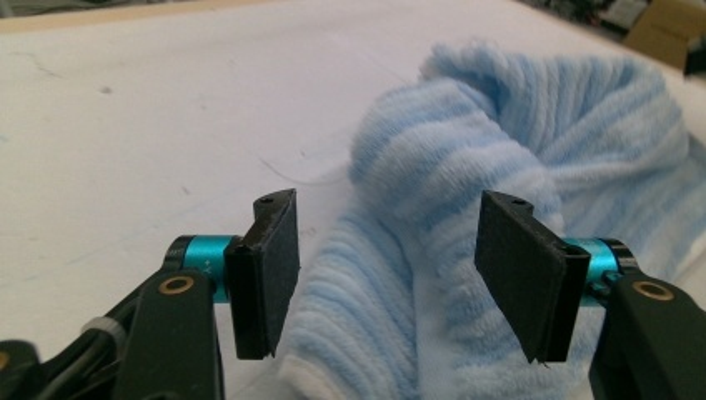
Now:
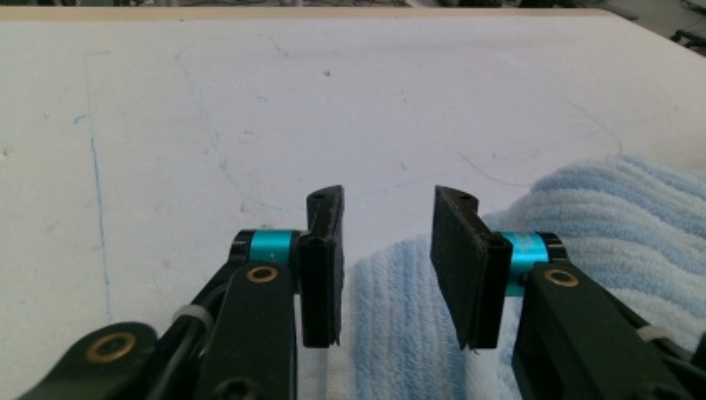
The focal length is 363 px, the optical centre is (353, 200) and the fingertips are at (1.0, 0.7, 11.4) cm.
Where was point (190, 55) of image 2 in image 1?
out of view
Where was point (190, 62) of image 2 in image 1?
out of view
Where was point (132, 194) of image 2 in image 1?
out of view
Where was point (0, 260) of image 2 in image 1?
out of view
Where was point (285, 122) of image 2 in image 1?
[30, 163]
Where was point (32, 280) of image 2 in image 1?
out of view
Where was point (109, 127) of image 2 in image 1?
out of view
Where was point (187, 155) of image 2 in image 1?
out of view
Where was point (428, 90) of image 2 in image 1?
[236, 90]
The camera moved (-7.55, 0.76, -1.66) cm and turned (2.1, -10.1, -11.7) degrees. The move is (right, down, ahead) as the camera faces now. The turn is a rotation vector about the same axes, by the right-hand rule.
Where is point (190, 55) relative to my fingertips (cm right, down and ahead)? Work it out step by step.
Same point in image 1: out of view, so can't triangulate
Depth ≈ 24.3 cm
Right of the camera = (x - centre x) · depth / focal length = (190 - 353) · 24.3 / 363 = -10.9 cm
Down from the camera = (y - centre y) · depth / focal length = (55 - 200) · 24.3 / 363 = -9.7 cm
Offset = (right, down, depth) - fingertips = (-10.9, -9.7, 24.3) - (1.0, 0.7, 11.4) = (-11.9, -10.4, 12.9) cm
Between the fingers? no
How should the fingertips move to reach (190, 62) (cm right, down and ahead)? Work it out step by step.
Same point in image 1: out of view, so can't triangulate
Depth ≈ 23.7 cm
Right of the camera = (x - centre x) · depth / focal length = (190 - 353) · 23.7 / 363 = -10.6 cm
Down from the camera = (y - centre y) · depth / focal length = (62 - 200) · 23.7 / 363 = -9.0 cm
Offset = (right, down, depth) - fingertips = (-10.6, -9.0, 23.7) - (1.0, 0.7, 11.4) = (-11.6, -9.7, 12.3) cm
Between the fingers? no
